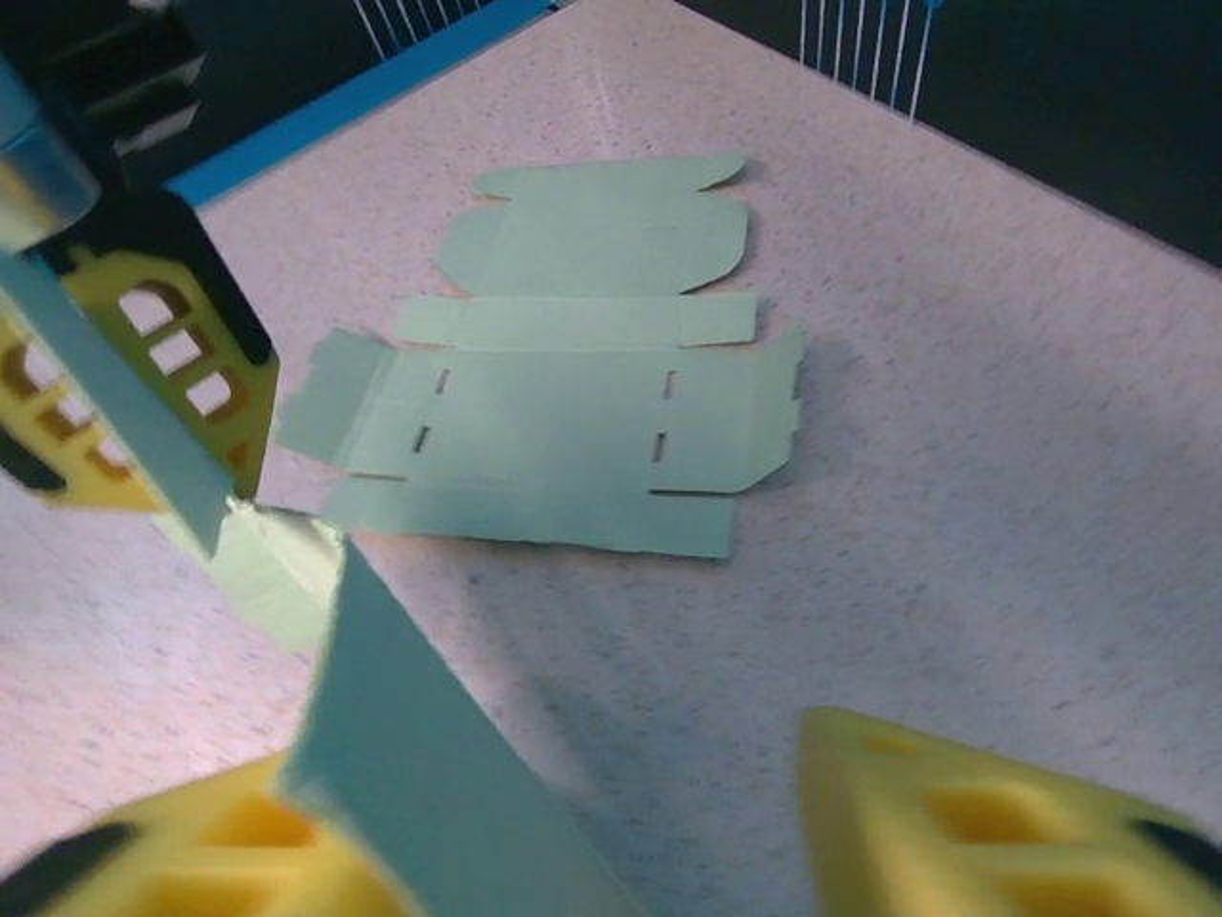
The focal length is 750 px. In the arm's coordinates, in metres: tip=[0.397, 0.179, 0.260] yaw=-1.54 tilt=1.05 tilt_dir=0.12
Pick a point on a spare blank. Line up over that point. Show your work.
Spare blank: at (573, 411)
Going straight down, the gripper lands at: (725, 888)
Gap right in the picture ≈ -0.066 m
Gap up in the picture ≈ 0.247 m
Picture right, in the arm's axes = (cos(yaw), sin(yaw)) = (cos(-1.54), sin(-1.54)) = (0.031, -1.000)
Picture up, in the arm's axes = (-sin(yaw), cos(yaw)) = (1.000, 0.031)
Move = gap right × picture right + gap up × picture up = -0.066 × (0.031, -1.000) + 0.247 × (1.000, 0.031) = (0.245, 0.074) m
New position = tip + move = (0.397, 0.179) + (0.245, 0.074) = (0.642, 0.253) m
Length of the move = √(0.245² + 0.074²) = 0.256 m
Already lined up (within 0.02 m)? 0.256 ≥ 0.02, so no
